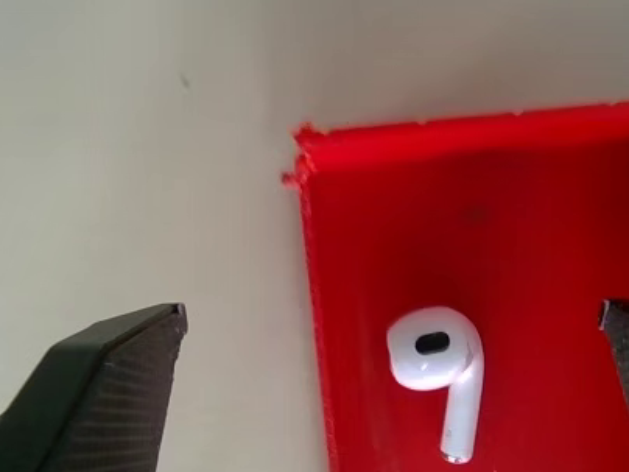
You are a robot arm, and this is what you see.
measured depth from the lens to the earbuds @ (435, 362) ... 4.9 inches
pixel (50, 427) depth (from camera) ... 2.5 inches
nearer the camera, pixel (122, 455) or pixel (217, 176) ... pixel (122, 455)
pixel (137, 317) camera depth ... 3.6 inches
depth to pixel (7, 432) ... 2.5 inches
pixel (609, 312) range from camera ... 3.7 inches
